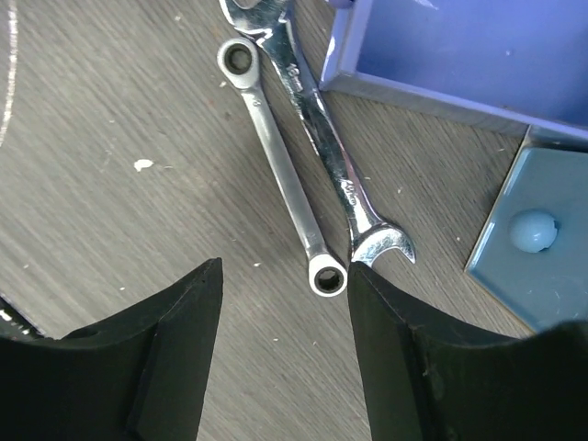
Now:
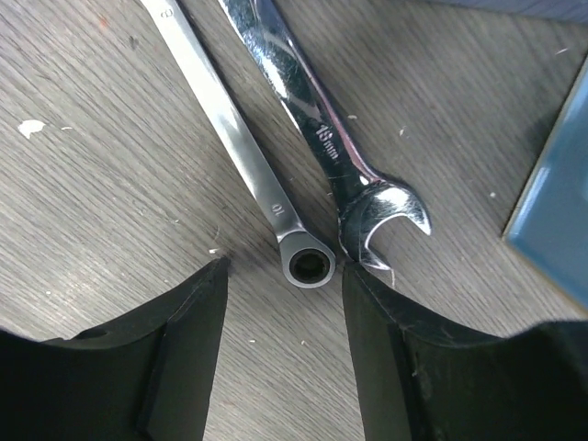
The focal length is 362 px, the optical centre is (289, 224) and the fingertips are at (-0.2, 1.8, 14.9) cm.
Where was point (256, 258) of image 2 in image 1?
[288, 272]
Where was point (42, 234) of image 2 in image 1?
[130, 242]
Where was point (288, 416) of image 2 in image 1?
[295, 408]
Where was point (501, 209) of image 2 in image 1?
[463, 249]
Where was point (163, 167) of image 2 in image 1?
[232, 201]
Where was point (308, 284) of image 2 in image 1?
[326, 293]
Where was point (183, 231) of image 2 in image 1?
[237, 248]
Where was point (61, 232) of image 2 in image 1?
[144, 242]
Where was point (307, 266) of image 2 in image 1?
[327, 280]
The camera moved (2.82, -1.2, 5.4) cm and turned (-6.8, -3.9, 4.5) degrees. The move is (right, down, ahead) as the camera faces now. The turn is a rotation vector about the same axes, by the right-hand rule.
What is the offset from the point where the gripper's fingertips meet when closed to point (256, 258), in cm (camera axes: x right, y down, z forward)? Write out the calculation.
Match in image 1: (288, 272)
Lens distortion: small
Corrected for the turn = (288, 272) rotated by (6.8, 3.9, -4.5) degrees = (315, 228)
Parallax in x = 315 - 256 = 59 px
Pixels from centre = 315 - 289 = 26 px
Depth = (focal length · move right - pixels from centre · move ahead) / parallax = (362 · 2.82 - 26 · 5.4) / 59 = (1020.84 - 140.4) / 59 = 880.44 / 59 = 14.9 cm
Right of the camera = (x - centre x) · depth / focal length = (256 - 289) · 14.9 / 362 = -1.4 cm
Down from the camera = (y - centre y) · depth / focal length = (258 - 224) · 14.9 / 362 = 1.4 cm
Offset = (right, down, depth) - fingertips = (-1.4, 1.4, 14.9) - (-0.2, 1.8, 14.9) = (-1.2, -0.4, 0.0) cm
Would closing now pinch that exact spot? yes
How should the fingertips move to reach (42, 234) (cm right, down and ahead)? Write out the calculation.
Match in image 1: (130, 242)
Lens distortion: small
Corrected for the turn = (130, 242) rotated by (6.8, 3.9, -4.5) degrees = (159, 210)
Parallax in x = 159 - 42 = 117 px
Pixels from centre = 159 - 289 = -130 px
Depth = (focal length · move right - pixels from centre · move ahead) / parallax = (362 · 2.82 - (-130) · 5.4) / 117 = (1020.84 - (-702)) / 117 = 1722.84 / 117 = 14.7 cm
Right of the camera = (x - centre x) · depth / focal length = (42 - 289) · 14.7 / 362 = -10.0 cm
Down from the camera = (y - centre y) · depth / focal length = (234 - 224) · 14.7 / 362 = 0.4 cm
Offset = (right, down, depth) - fingertips = (-10.0, 0.4, 14.7) - (-0.2, 1.8, 14.9) = (-9.8, -1.4, -0.2) cm
Would closing now pinch that exact spot? no
